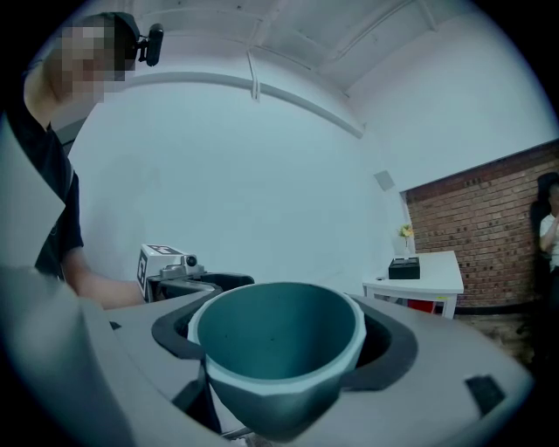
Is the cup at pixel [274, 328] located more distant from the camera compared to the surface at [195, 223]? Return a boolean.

False

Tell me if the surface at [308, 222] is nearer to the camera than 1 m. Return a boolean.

True

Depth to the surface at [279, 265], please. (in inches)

Roughly 20.6 in.

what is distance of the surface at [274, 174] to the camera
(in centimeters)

It's about 59.5 cm away.

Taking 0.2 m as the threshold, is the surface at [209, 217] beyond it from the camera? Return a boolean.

True

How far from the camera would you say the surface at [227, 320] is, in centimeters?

7.4 cm or so.

